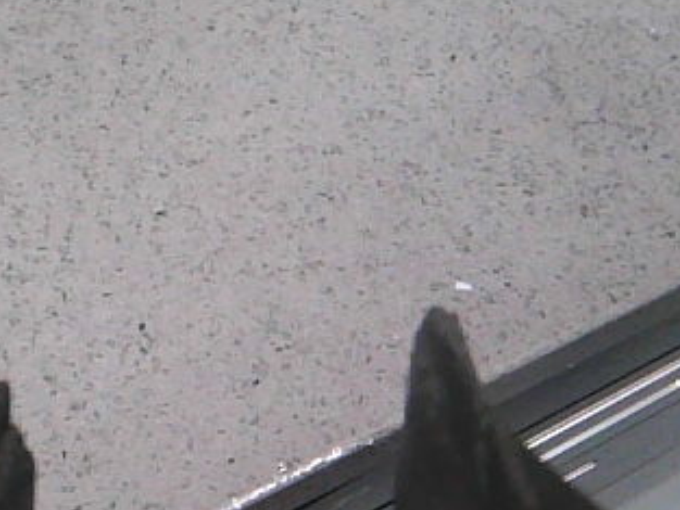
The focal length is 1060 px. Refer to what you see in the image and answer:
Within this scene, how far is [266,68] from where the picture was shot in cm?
38.4

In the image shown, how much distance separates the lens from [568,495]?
9.4 cm

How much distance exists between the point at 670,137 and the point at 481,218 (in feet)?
0.258

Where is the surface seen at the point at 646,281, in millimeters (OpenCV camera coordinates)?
(99, 8, 359)

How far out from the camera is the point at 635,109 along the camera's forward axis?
394 millimetres

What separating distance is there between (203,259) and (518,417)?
0.466 ft

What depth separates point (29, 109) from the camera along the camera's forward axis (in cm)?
36.4

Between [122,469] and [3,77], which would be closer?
[122,469]

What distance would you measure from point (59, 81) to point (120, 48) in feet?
0.086

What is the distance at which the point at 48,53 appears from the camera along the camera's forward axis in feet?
1.235

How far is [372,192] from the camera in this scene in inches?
14.31

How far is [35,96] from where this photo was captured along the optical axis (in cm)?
36.6

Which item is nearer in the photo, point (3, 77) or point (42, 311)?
point (42, 311)

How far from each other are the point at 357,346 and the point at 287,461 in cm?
4.3

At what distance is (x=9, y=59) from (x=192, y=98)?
0.068 metres

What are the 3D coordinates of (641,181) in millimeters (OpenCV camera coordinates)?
(103, -26, 379)

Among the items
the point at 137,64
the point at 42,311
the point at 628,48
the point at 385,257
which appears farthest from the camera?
the point at 628,48

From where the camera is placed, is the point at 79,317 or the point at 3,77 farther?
the point at 3,77

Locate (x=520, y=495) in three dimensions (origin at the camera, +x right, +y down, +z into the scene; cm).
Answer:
(1.5, 2.0, 9.3)

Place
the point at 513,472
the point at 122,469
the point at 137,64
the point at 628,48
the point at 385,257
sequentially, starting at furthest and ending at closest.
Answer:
the point at 628,48 > the point at 137,64 > the point at 385,257 > the point at 122,469 > the point at 513,472

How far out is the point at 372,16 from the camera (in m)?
0.402

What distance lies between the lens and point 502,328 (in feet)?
1.130

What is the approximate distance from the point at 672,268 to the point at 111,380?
18.6cm
